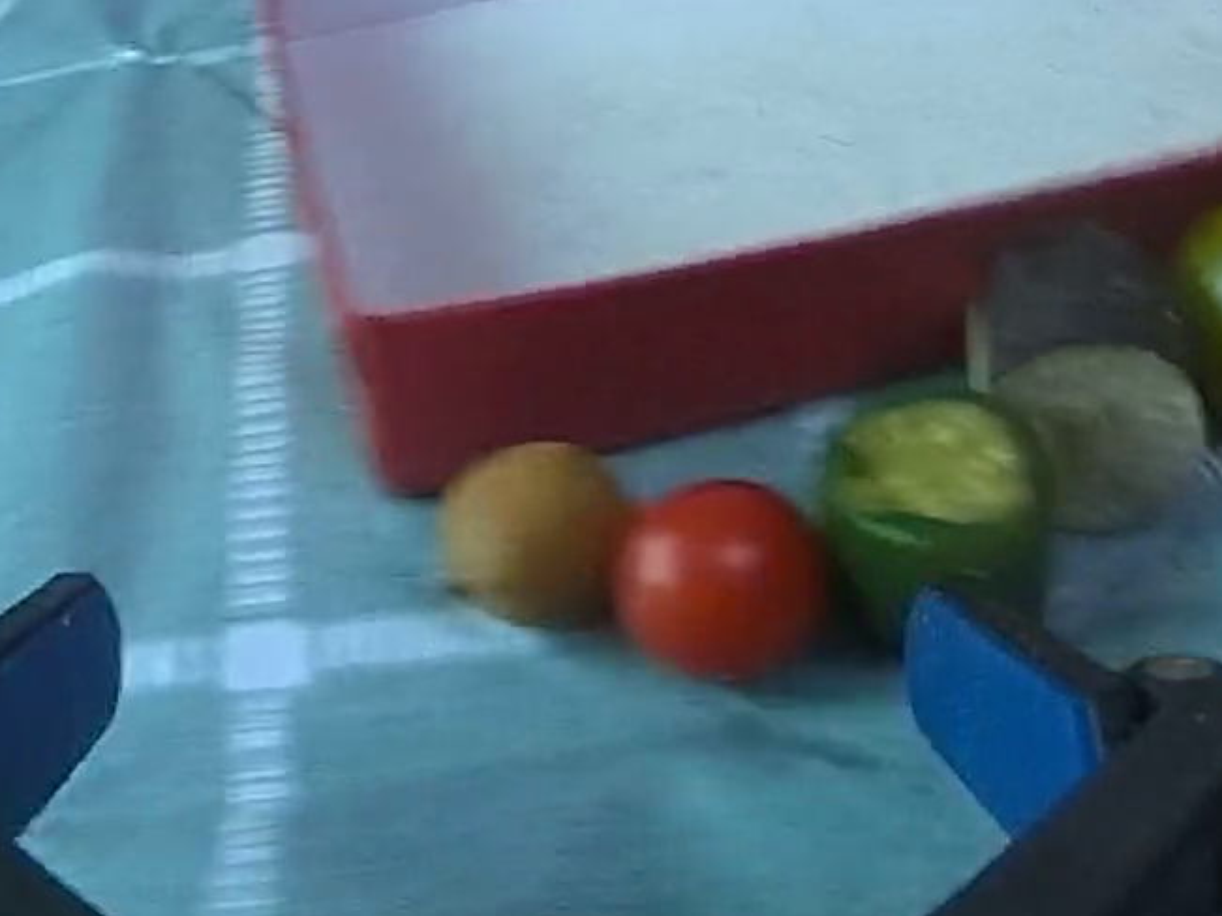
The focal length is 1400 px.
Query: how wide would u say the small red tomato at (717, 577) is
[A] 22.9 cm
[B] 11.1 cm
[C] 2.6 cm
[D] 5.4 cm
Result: C
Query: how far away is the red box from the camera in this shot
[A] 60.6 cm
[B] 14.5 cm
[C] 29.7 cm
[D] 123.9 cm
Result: C
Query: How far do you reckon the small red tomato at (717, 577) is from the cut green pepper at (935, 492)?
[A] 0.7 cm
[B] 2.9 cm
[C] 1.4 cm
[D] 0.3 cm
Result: B
